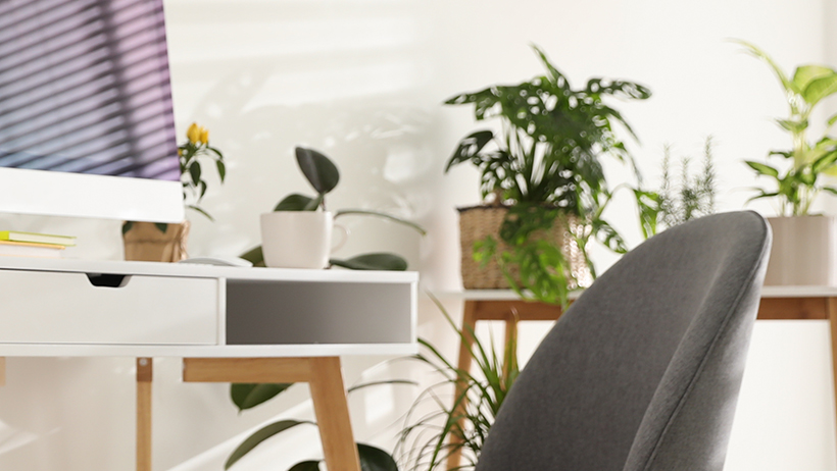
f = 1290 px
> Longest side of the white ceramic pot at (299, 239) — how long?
0.12 m
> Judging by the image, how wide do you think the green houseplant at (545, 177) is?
0.35 m
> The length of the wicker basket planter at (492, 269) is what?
0.23 m
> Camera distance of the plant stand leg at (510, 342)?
2.19 m
